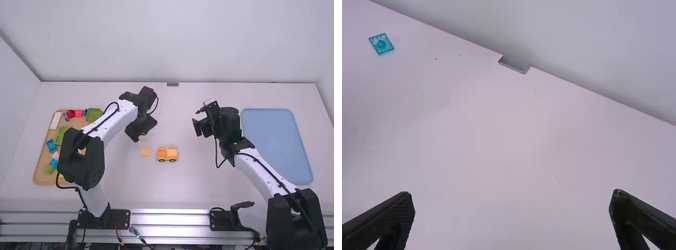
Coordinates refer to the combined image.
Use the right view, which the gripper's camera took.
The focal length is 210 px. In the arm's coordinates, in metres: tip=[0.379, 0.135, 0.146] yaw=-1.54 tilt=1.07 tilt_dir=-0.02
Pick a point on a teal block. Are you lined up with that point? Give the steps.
Teal block: at (381, 44)
Where the gripper would land, going straight down: (495, 244)
Error right in the picture: about -0.244 m
Error up in the picture: about 0.342 m
Picture right, in the arm's axes = (cos(yaw), sin(yaw)) = (cos(-1.54), sin(-1.54)) = (0.031, -1.000)
Picture up, in the arm's axes = (-sin(yaw), cos(yaw)) = (1.000, 0.031)
Move = error right * picture right + error up * picture up = -0.244 * (0.031, -1.000) + 0.342 * (1.000, 0.031) = (0.334, 0.255) m
New position = tip + move = (0.379, 0.135) + (0.334, 0.255) = (0.713, 0.390) m
Distance to move = sqrt(0.334^2 + 0.255^2) = 0.420 m
Lined up (within 0.02 m)? 0.420 >= 0.02, so no
